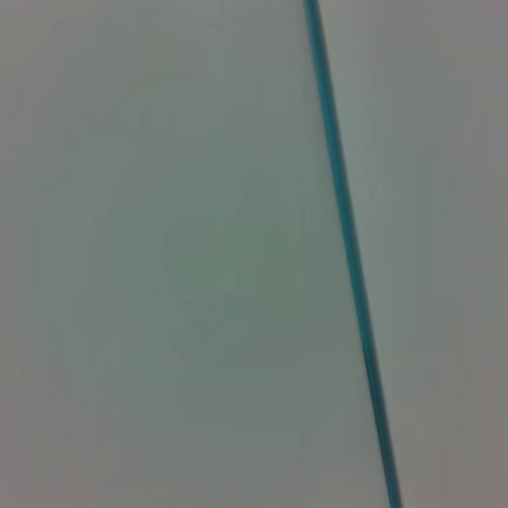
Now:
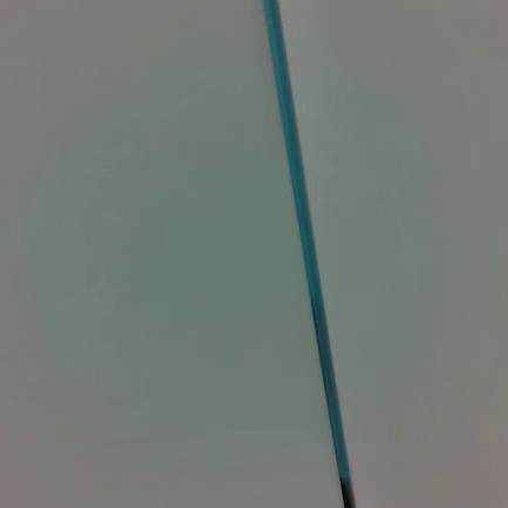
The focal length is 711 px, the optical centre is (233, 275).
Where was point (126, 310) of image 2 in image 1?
[61, 233]
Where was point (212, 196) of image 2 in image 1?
[149, 114]
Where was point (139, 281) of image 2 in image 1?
[74, 202]
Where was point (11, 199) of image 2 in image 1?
out of view
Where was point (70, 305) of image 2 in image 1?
[1, 228]
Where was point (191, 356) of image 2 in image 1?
[130, 280]
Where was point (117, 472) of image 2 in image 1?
[55, 398]
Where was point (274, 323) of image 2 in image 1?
[214, 246]
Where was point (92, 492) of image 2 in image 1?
[30, 418]
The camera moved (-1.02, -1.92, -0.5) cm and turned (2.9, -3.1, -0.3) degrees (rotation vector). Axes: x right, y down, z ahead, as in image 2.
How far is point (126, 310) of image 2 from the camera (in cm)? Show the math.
In image 1: (61, 233)
Lens distortion: small
Corrected for the turn = (61, 233) rotated by (-2.9, 3.1, 0.3) degrees = (102, 269)
Shift in y = 269 - 310 = -41 px
Pixels from centre = 269 - 275 = -6 px
Depth = (focal length * move down - pixels from centre * move ahead) / shift = (711 * (-1.92) - (-6) * (-0.5)) / (-41) = (-1365.12 - 3) / (-41) = -1368.12 / (-41) = 33.4 cm
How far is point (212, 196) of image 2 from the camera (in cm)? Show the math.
In image 1: (149, 114)
Lens distortion: small
Corrected for the turn = (149, 114) rotated by (-2.9, 3.1, 0.3) degrees = (189, 152)
Shift in y = 152 - 196 = -44 px
Pixels from centre = 152 - 275 = -123 px
Depth = (focal length * move down - pixels from centre * move ahead) / shift = (711 * (-1.92) - (-123) * (-0.5)) / (-44) = (-1365.12 - 61.5) / (-44) = -1426.62 / (-44) = 32.4 cm
